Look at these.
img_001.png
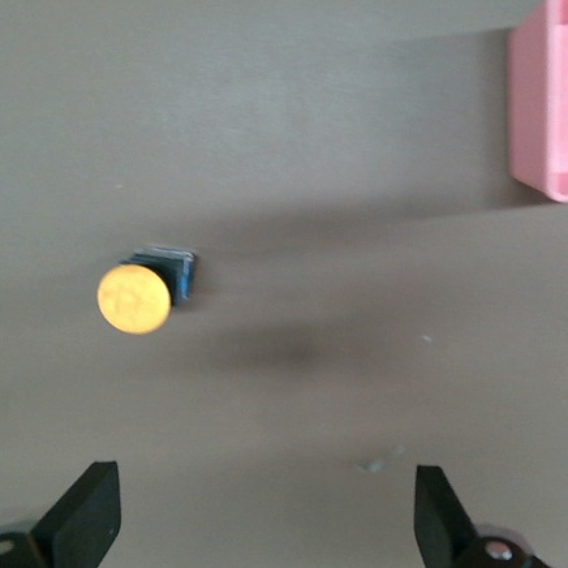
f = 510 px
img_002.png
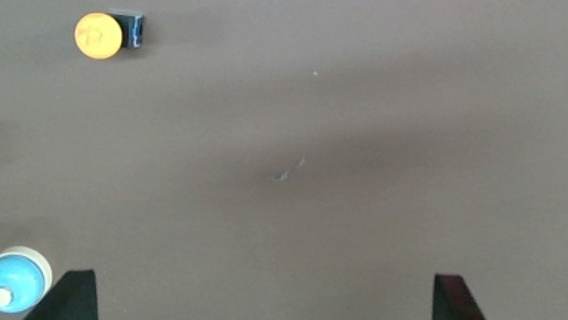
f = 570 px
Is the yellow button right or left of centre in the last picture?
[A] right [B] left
[B]
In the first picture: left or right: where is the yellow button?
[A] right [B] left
[B]
